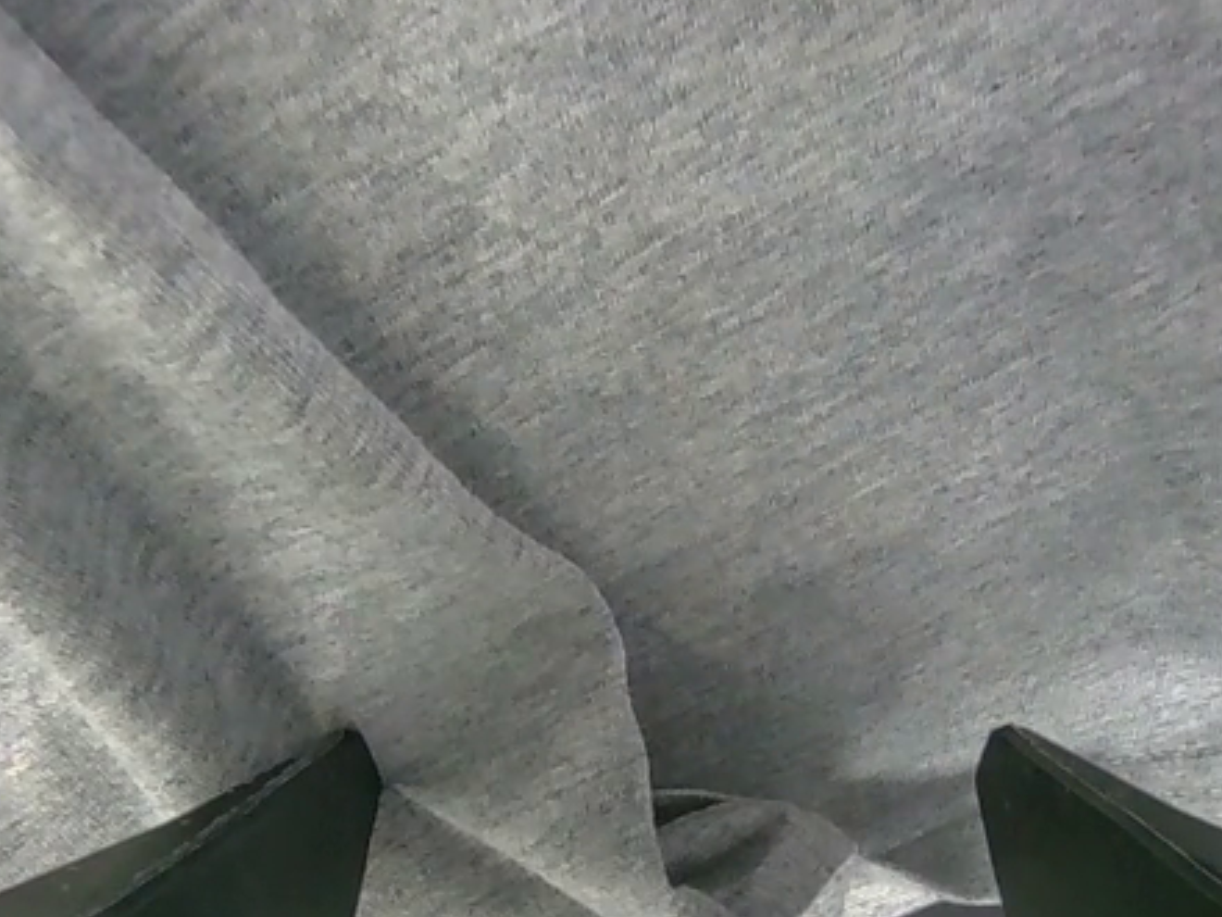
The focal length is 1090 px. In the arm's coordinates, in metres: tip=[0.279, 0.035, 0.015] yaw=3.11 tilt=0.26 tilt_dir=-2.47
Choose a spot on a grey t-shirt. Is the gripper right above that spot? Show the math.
Grey t-shirt: pixel (620, 365)
Where the gripper would land: (661, 738)
Gap right in the image ≈ -0.003 m
Gap up in the image ≈ 0.054 m
Image right, in the arm's axes = (cos(yaw), sin(yaw)) = (cos(3.11), sin(3.11)) = (-1.000, 0.032)
Image up, in the arm's axes = (-sin(yaw), cos(yaw)) = (-0.032, -1.000)
Move = gap right × image right + gap up × image up = -0.003 × (-1.000, 0.032) + 0.054 × (-0.032, -1.000) = (0.001, -0.054) m
Target = tip + move = (0.279, 0.035) + (0.001, -0.054) = (0.280, -0.019) m
Length of the move = √(0.001² + (-0.054)²) = 0.054 m
Lined up (within 0.02 m)? 0.054 ≥ 0.02, so no
